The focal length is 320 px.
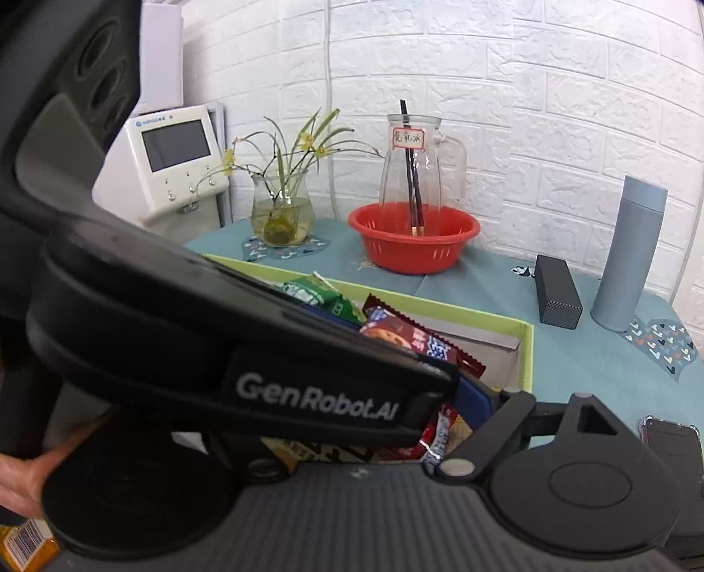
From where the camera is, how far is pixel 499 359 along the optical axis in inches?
7.91

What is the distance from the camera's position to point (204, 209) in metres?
0.709

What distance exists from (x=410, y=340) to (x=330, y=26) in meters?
0.598

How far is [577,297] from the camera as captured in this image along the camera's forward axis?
1.085 feet

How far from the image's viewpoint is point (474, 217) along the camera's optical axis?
1.674 feet

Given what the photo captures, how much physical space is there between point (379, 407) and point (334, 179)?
0.592 meters

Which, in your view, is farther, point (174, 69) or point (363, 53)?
point (174, 69)

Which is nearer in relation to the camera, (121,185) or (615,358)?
(615,358)

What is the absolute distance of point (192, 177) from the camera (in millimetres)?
617

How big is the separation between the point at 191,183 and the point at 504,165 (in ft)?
2.011

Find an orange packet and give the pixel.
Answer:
(27, 544)

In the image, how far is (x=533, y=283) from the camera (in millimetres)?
421

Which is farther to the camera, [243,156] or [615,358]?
[243,156]

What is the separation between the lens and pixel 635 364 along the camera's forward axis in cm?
25.9

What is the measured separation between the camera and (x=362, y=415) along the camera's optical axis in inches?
2.44

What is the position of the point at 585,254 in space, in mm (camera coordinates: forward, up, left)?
(441, 60, -362)

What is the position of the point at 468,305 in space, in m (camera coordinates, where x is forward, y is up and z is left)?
(0.372, -0.015, -0.125)

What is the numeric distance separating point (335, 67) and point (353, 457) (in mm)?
601
